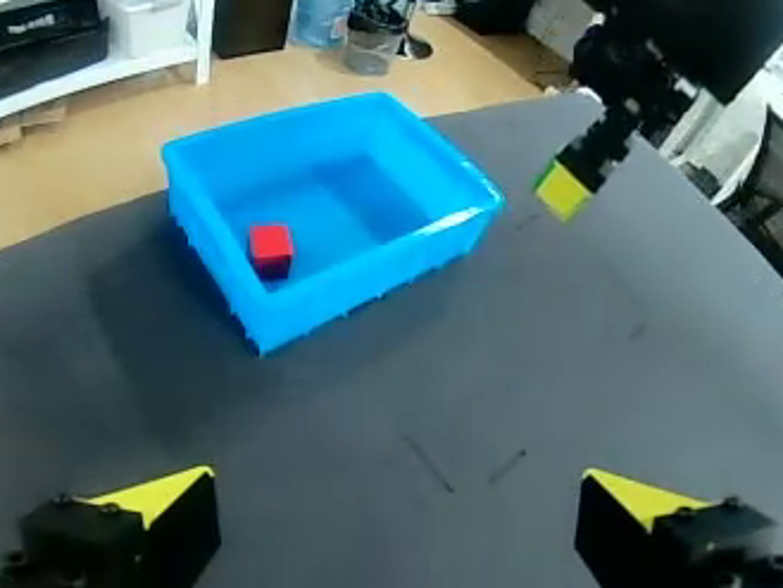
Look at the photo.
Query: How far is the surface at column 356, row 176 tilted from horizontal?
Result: About 3 deg
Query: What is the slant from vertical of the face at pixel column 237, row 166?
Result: About 4 deg
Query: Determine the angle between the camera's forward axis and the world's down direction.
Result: About 41 deg
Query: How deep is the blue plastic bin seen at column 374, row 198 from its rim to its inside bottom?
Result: About 6.9 cm
